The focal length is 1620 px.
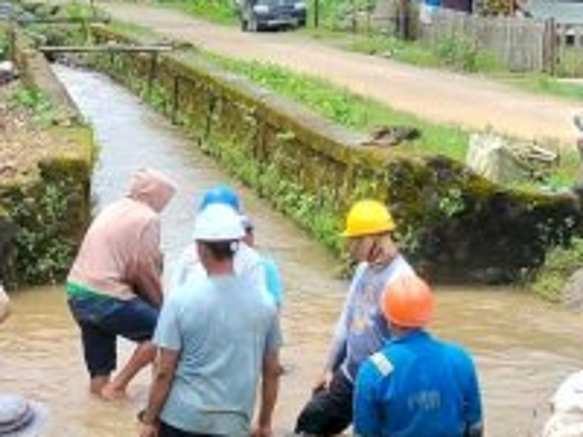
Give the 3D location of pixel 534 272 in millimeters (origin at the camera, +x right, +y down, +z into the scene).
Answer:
(1859, 413, 12366)

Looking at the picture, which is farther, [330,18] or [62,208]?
[330,18]

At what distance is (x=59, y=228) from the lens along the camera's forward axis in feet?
41.1

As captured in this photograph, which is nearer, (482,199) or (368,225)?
(368,225)

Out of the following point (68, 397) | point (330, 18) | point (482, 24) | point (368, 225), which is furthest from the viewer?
point (330, 18)

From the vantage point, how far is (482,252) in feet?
41.0

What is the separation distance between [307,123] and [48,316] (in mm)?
4527

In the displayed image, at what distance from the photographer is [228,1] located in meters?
57.5

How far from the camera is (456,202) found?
485 inches

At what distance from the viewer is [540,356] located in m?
10.3

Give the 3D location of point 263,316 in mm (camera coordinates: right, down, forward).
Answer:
(-119, 419, 6943)

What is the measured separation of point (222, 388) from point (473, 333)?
4362mm

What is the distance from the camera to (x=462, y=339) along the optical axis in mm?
10792

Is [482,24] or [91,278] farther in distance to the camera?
[482,24]

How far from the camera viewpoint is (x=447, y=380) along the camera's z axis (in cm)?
666

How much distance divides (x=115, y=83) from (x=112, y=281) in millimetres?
23147

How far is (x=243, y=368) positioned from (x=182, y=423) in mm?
364

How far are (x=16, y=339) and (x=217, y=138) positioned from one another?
9.59 metres

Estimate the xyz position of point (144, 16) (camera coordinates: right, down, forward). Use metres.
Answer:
(-4.74, -6.52, 52.58)

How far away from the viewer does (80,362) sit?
33.6 feet

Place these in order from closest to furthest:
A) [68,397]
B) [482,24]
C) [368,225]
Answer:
1. [368,225]
2. [68,397]
3. [482,24]

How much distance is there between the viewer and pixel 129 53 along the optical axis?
30224mm

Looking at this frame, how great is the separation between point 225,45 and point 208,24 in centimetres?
1085
